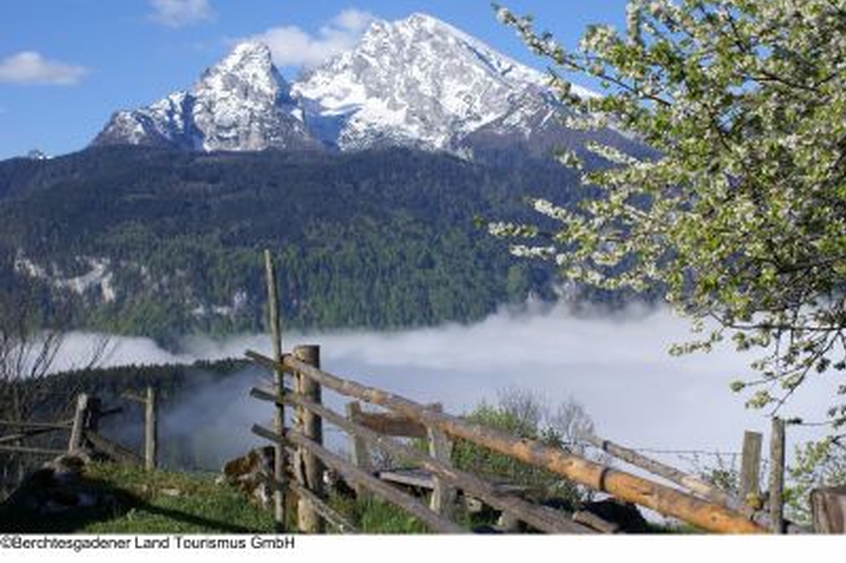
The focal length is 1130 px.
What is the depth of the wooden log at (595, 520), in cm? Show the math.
Edges: (573, 512), (618, 532)
Physical size ≈ 40.1 cm
Size in the image = sqrt((618 - 573)^2 + (532 - 512)^2) = 49 px
Distance = focal length * physical size / size in the image = 1130 * 40.1 / 49 = 924.8 cm
